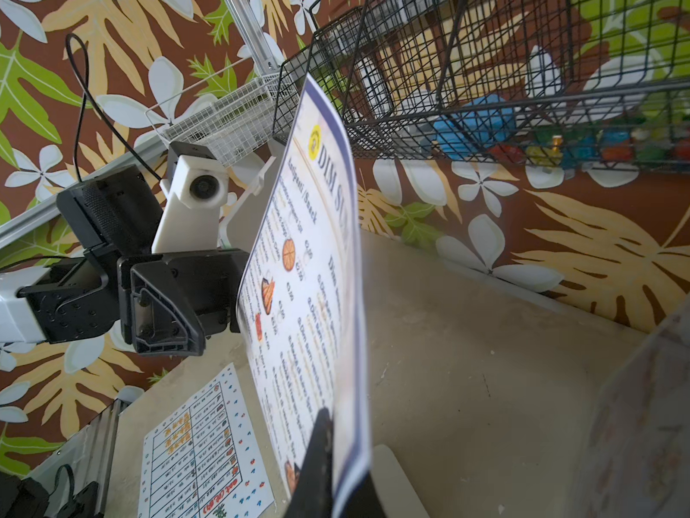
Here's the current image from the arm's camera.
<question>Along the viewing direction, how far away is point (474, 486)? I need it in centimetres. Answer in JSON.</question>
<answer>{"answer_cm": 31.0}</answer>
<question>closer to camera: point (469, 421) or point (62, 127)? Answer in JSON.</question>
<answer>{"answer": "point (469, 421)"}</answer>
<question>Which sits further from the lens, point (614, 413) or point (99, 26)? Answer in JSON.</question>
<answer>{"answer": "point (99, 26)"}</answer>
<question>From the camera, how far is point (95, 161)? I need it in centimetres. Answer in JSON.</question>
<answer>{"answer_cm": 55.8}</answer>
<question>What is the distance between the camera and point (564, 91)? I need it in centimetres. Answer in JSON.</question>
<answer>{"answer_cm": 28.3}</answer>
